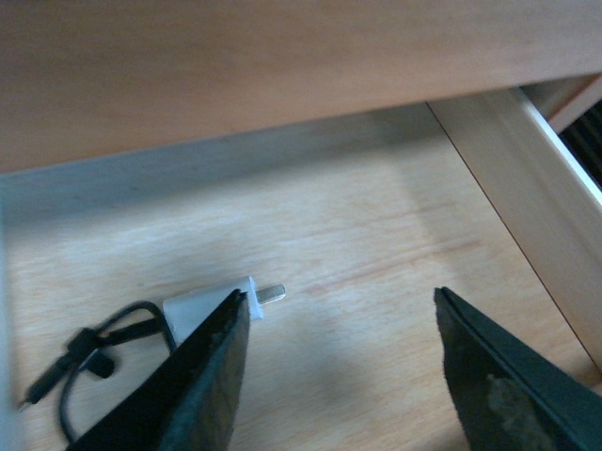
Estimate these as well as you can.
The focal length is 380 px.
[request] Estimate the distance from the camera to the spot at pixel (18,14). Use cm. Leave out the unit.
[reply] 7.7
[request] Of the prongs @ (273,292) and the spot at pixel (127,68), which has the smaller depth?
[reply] spot at pixel (127,68)
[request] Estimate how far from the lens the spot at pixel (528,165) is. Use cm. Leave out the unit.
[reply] 25.9
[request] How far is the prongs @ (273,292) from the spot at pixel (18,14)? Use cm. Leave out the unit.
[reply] 19.6
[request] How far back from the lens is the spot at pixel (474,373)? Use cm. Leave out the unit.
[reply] 7.9
